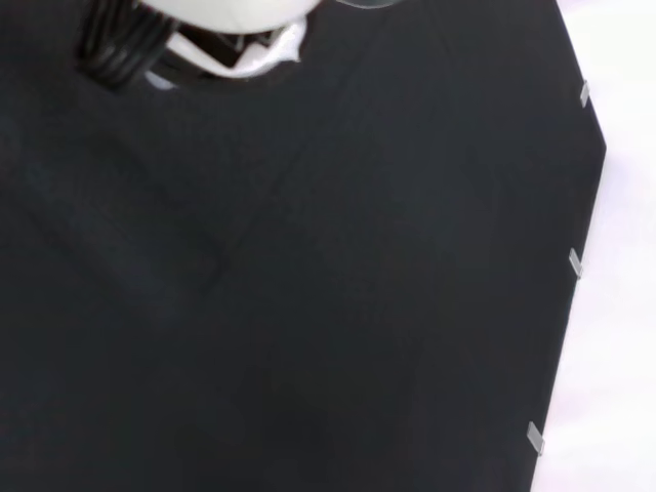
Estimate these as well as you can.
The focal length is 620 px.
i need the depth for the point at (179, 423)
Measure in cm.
Around 34.8 centimeters.

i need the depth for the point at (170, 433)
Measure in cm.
Around 34.3 centimeters.

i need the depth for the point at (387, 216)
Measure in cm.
Around 51.9 centimeters.

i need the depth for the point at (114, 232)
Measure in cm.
Around 32.3 centimeters.

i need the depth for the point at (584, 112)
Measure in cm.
Around 94.2 centimeters.

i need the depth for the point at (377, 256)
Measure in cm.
Around 50.6 centimeters.

